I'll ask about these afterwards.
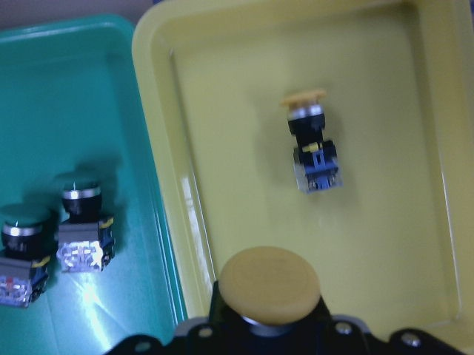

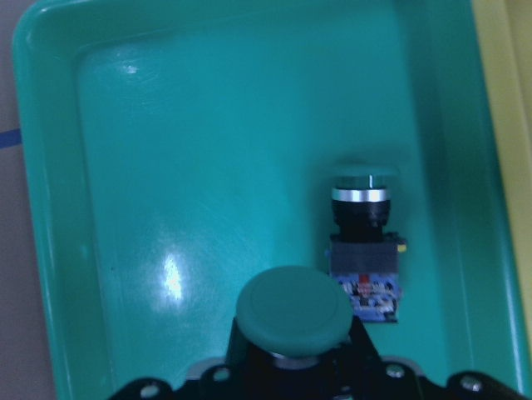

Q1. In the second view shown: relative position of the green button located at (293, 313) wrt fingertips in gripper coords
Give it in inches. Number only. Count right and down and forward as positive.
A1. -0.1, -0.9, -1.0

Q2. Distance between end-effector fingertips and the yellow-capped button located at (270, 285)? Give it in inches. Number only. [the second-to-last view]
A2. 1.3

